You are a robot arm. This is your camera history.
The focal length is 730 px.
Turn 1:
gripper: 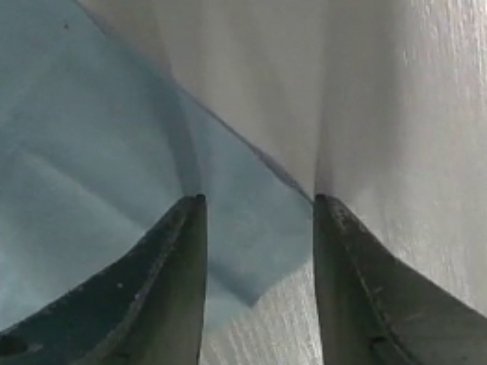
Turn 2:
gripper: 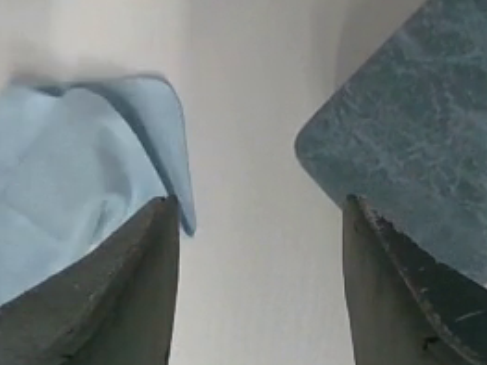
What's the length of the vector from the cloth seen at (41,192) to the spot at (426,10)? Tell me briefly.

The distance is about 17.0 cm.

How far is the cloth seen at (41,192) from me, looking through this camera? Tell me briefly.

Looks like 28.6 cm.

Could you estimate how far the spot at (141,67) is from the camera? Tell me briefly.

It's 25.6 cm away.

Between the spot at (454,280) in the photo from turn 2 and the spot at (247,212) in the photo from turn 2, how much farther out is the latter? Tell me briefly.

About 15.7 cm further away.

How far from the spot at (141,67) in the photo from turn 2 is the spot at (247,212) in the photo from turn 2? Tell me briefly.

Somewhere around 6.3 cm.

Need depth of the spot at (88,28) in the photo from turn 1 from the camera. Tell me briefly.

That's 14.1 cm.

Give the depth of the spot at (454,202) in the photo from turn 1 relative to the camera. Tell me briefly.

15.5 cm, roughly.

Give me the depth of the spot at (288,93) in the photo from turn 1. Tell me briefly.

14.4 cm, roughly.

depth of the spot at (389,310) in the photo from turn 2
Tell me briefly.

Its depth is about 9.2 cm.

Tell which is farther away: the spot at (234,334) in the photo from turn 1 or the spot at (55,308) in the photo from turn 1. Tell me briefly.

The spot at (234,334) in the photo from turn 1, by depth.

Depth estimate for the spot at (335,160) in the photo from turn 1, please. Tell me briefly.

15.2 cm from the camera.

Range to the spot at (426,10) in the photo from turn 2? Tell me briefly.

18.1 cm, roughly.

